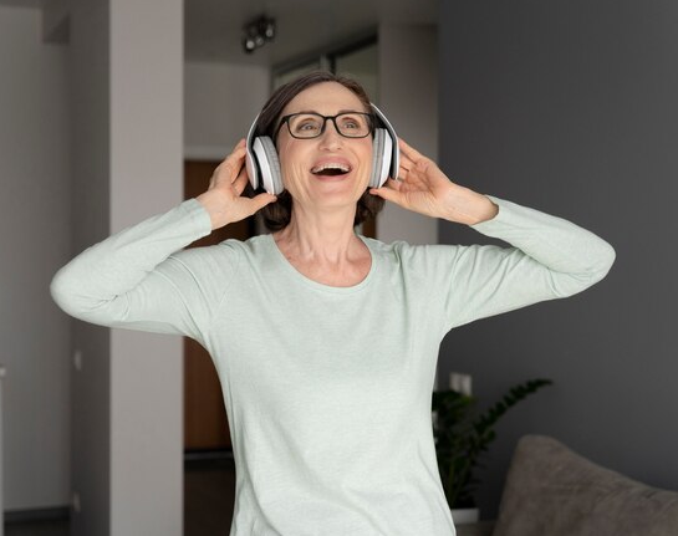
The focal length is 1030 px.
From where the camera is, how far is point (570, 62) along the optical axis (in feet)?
11.5

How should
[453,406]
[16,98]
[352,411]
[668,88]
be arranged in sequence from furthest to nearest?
[16,98]
[453,406]
[668,88]
[352,411]

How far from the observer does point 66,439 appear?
238 inches

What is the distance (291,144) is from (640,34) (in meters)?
2.04

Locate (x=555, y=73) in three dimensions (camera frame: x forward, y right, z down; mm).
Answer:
(3586, 752, -674)

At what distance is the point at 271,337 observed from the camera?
1.34 metres

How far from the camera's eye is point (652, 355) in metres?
3.07

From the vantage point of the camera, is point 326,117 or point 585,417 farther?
point 585,417

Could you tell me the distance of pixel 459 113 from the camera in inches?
166

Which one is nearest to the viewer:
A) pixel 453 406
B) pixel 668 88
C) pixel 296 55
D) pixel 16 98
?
pixel 668 88

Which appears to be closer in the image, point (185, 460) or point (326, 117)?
point (326, 117)

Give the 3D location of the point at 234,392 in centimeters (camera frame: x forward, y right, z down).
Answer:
(135, -14, 16)

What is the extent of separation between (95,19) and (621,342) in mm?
2624

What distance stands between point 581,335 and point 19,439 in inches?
148

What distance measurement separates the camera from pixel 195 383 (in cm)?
766

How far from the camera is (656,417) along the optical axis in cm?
306

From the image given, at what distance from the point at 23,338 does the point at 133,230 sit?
482 cm

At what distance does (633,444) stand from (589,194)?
0.82m

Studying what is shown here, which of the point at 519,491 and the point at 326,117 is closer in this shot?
the point at 326,117

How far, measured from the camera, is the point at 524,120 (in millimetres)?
3764

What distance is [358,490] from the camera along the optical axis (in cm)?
128

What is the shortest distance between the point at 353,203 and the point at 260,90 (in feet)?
20.4

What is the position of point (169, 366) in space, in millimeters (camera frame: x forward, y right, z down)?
(4211, -693, 402)
